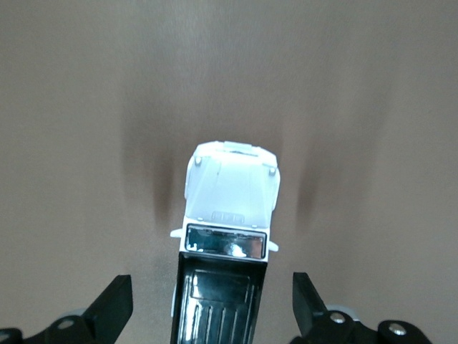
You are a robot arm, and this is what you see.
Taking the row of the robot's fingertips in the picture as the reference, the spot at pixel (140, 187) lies above it.
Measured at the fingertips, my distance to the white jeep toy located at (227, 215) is 5 centimeters.
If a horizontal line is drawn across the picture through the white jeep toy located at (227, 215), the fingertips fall below it.
